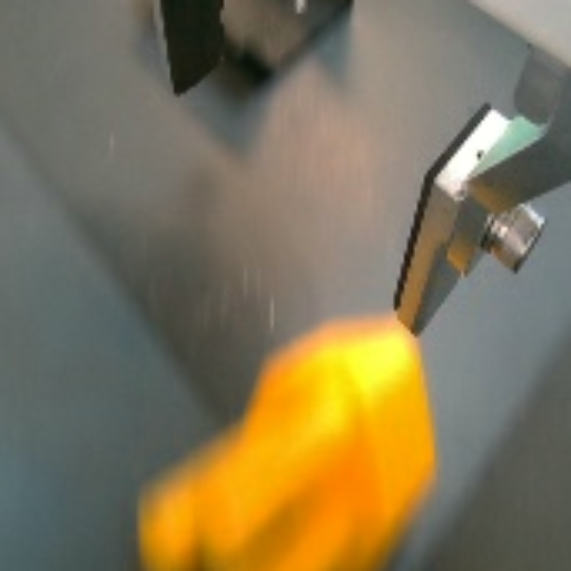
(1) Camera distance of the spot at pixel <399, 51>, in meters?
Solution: 0.351 meters
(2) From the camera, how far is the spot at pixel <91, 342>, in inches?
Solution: 8.7 inches
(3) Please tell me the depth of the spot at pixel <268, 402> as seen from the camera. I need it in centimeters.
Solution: 19.1 centimeters
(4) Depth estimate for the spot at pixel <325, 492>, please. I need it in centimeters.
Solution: 17.5 centimeters
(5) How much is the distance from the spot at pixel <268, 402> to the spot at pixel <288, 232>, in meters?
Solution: 0.112 meters
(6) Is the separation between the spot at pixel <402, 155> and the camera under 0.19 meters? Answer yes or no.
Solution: no
